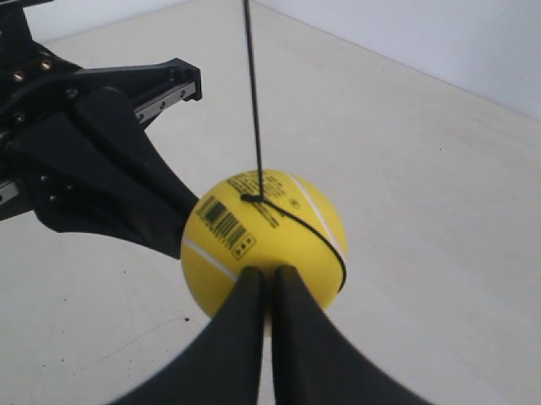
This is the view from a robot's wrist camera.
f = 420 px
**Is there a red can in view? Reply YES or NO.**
NO

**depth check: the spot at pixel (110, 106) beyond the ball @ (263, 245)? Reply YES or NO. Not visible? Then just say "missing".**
YES

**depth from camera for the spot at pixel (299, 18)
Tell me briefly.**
The camera is 32.8 inches from the spot at pixel (299, 18).

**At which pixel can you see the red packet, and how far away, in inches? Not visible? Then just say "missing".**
missing

